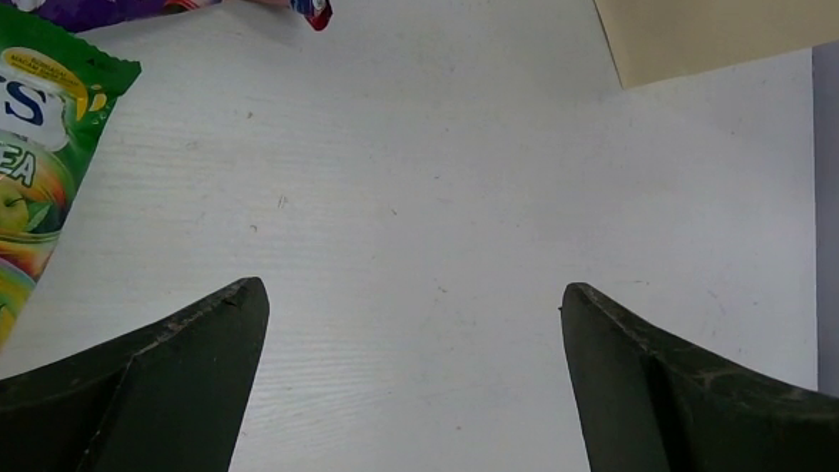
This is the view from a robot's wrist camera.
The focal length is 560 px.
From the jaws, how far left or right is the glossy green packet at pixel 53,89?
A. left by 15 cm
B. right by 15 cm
A.
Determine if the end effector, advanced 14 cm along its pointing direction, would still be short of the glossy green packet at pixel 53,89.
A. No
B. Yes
A.
